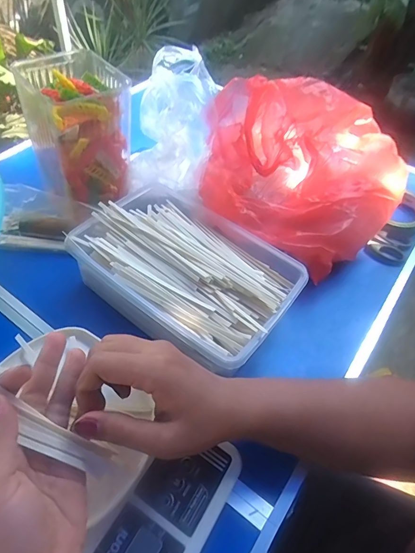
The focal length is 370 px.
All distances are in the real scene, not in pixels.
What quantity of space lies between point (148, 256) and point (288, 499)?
0.266 metres

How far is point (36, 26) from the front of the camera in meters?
1.432

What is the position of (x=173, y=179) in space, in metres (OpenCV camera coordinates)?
(-0.047, -0.132, 0.508)

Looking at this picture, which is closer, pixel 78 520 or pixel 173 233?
pixel 78 520

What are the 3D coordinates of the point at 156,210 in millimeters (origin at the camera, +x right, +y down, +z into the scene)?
(-62, -80, 453)

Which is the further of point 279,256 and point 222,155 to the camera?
point 222,155

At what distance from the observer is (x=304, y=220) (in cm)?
44.8

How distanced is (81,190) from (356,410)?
1.276 ft

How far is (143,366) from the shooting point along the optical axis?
0.247m

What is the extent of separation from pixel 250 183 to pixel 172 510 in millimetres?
383

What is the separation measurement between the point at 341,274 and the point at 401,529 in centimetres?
29.2

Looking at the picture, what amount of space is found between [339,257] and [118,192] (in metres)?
0.303

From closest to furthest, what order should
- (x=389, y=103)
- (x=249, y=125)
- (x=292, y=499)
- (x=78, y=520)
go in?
(x=78, y=520) → (x=292, y=499) → (x=249, y=125) → (x=389, y=103)

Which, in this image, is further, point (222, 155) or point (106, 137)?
point (222, 155)

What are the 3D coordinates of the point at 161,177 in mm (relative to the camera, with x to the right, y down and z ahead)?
(-63, -135, 509)

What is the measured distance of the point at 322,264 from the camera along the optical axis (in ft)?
1.519

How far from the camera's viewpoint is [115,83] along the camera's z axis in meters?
0.443

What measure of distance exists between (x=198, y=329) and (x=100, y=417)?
135mm

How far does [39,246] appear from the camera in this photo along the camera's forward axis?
1.544 ft

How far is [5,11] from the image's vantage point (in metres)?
1.493

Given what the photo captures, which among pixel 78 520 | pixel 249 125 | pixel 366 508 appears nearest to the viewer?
pixel 78 520

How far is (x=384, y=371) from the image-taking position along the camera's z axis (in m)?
1.155

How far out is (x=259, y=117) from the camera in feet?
1.609
